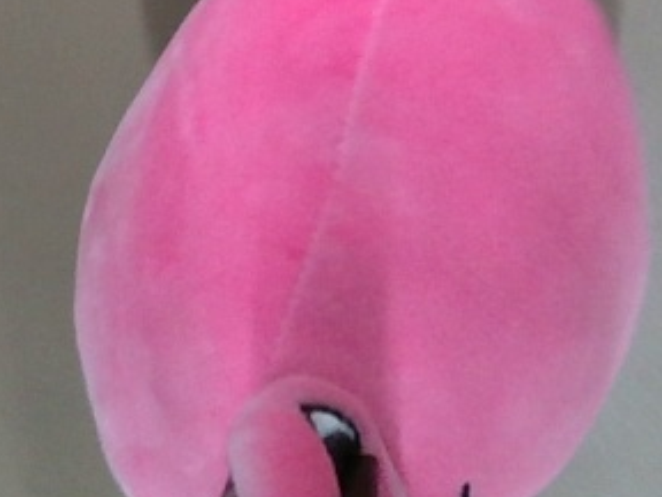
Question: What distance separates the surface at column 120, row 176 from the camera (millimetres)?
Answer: roughly 204 millimetres

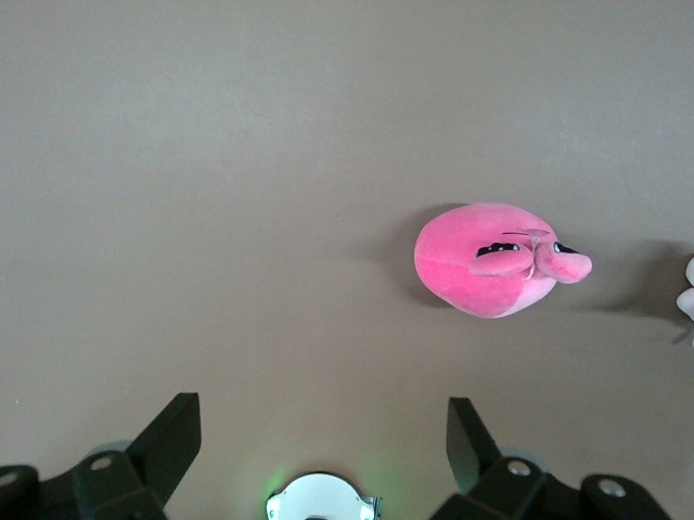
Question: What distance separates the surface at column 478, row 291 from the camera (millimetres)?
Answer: roughly 481 millimetres

